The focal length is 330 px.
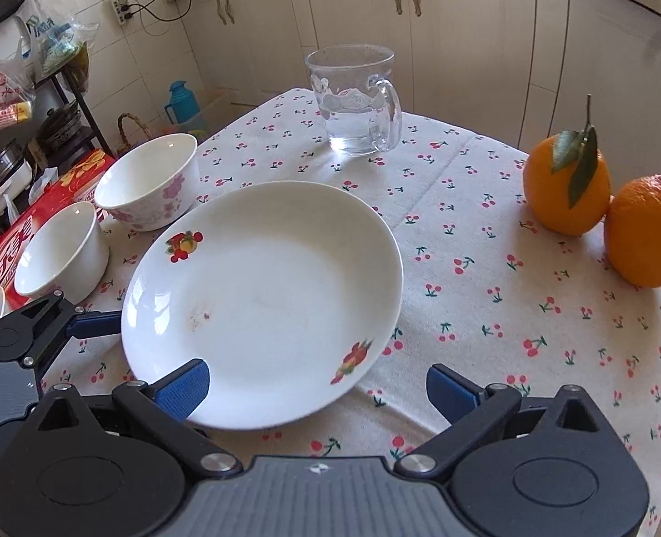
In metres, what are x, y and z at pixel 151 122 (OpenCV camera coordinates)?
(-0.902, -0.760, 1.445)

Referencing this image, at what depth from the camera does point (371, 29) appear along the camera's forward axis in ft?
2.91

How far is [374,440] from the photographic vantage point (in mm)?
161

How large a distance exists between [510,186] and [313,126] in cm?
22.4

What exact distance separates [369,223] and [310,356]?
3.57 inches

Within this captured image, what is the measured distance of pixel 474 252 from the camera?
0.756ft

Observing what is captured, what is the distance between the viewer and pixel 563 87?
64.8 cm

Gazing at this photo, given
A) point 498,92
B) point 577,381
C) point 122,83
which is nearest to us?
point 577,381

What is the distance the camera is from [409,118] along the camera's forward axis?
1.175 ft

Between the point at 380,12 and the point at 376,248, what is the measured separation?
100.3cm

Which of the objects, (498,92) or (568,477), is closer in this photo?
(568,477)

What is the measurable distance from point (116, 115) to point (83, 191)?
1.23m

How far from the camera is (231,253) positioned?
25.6cm

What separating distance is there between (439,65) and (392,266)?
0.95 metres

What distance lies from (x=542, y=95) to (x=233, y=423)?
3.330ft

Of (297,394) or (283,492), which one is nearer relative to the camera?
(283,492)

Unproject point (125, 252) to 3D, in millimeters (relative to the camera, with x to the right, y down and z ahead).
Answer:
(-192, -18, 278)

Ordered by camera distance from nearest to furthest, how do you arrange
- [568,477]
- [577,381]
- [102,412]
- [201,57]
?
1. [568,477]
2. [102,412]
3. [577,381]
4. [201,57]

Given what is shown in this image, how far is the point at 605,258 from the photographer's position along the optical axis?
211 mm

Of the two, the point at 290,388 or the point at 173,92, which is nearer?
the point at 290,388

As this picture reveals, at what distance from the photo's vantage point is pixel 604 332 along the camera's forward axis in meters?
0.17

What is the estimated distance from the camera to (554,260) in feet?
0.71

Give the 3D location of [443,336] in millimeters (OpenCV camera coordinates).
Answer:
(68, 40, 193)
